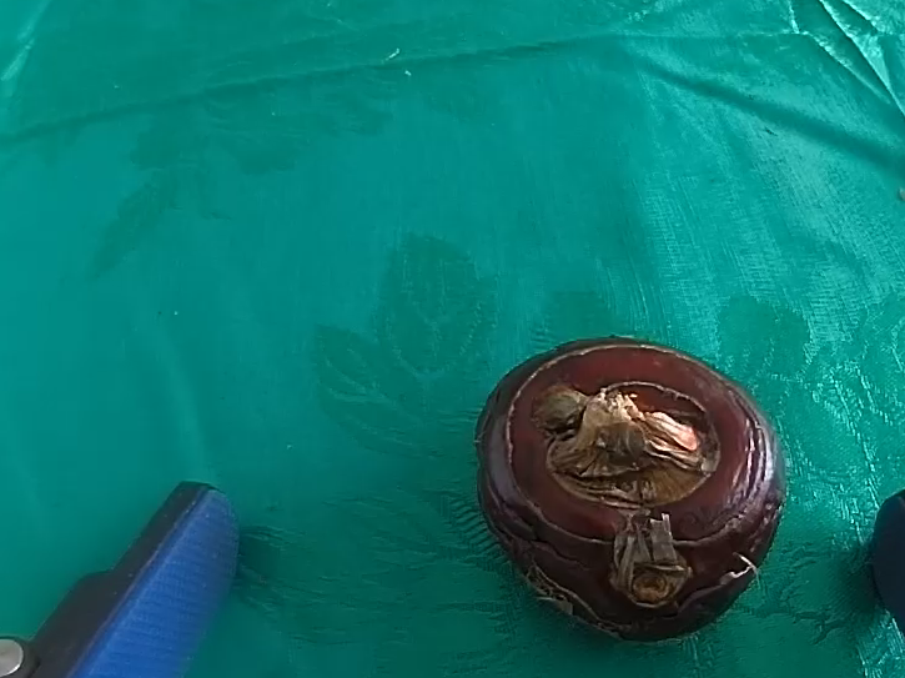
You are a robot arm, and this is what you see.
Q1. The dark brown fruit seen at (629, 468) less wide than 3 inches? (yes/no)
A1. yes

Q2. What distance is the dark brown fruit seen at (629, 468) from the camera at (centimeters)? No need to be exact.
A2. 10 centimeters

